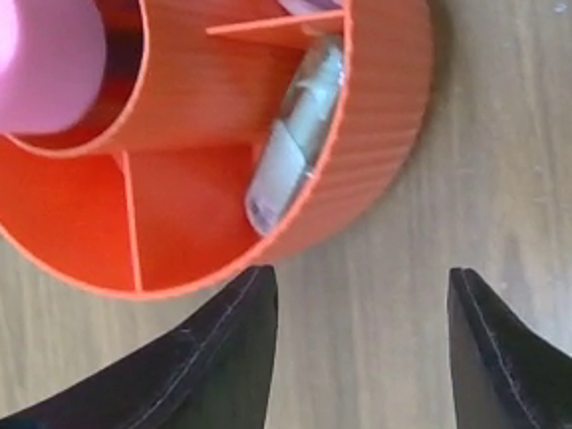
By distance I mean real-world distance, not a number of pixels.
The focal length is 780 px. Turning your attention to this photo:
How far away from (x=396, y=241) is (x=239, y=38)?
11.0cm

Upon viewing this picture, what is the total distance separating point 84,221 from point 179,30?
9.4 centimetres

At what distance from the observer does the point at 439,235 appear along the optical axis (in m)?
0.289

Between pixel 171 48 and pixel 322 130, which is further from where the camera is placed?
pixel 322 130

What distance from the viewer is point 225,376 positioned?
4.13 inches

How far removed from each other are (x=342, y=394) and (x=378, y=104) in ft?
0.466

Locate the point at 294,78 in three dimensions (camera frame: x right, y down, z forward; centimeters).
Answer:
(0.3, -4.2, 24.0)

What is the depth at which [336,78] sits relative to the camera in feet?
0.745

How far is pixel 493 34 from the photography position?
0.269 meters

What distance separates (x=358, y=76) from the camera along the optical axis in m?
0.205

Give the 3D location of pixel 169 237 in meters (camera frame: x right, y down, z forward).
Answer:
(-0.034, 0.007, 0.243)

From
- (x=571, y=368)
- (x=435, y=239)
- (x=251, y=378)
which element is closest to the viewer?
(x=571, y=368)

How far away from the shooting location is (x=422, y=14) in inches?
9.68

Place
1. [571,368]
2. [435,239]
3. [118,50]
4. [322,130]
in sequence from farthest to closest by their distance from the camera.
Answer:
1. [435,239]
2. [322,130]
3. [118,50]
4. [571,368]

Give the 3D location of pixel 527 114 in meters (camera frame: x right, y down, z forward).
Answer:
(0.086, -0.036, 0.267)

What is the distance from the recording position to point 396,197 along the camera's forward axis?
0.968 ft

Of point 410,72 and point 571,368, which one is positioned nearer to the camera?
point 571,368

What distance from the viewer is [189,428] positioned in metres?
0.089

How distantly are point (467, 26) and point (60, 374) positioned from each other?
252 millimetres

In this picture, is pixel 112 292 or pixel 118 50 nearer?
pixel 118 50

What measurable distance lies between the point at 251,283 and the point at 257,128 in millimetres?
126

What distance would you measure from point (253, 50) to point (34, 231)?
9.8 cm

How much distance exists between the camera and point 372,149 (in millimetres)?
227
